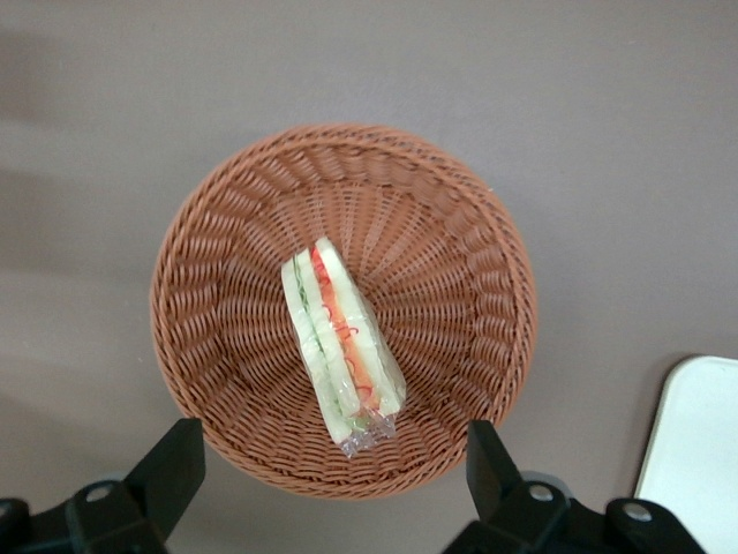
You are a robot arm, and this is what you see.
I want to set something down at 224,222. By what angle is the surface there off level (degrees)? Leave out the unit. 62
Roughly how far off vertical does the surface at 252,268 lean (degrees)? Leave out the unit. 86
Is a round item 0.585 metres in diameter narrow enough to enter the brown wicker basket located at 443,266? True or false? False
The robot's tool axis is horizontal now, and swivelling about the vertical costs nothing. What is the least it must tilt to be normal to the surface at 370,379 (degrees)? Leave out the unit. 57
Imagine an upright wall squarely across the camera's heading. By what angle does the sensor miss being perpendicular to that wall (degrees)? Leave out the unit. 9
